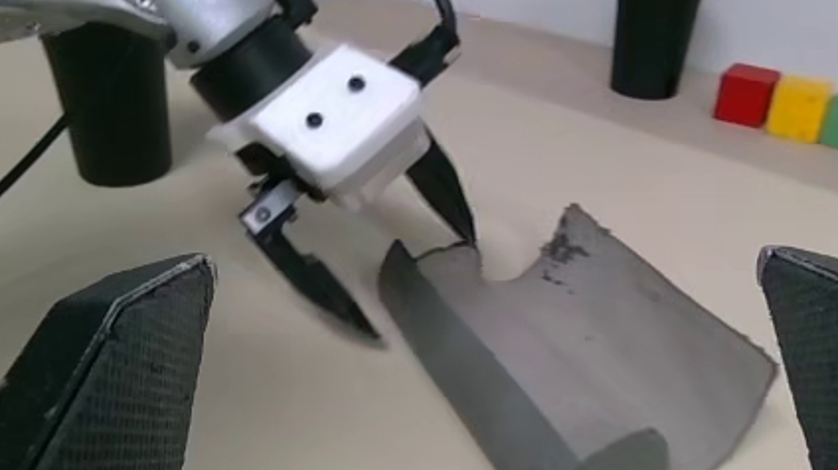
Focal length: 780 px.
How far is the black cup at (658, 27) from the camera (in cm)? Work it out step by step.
Physical size ≈ 6.3 cm
Edge pixels: (617, 25), (692, 29)
Apparent size = sqrt((692 - 617)^2 + (29 - 25)^2) = 75 px
Distance from the camera = focal length * physical size / apparent size = 780 * 6.3 / 75 = 65.5 cm
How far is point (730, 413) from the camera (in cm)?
31.2
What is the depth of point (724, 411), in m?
0.313
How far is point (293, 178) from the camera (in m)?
0.326
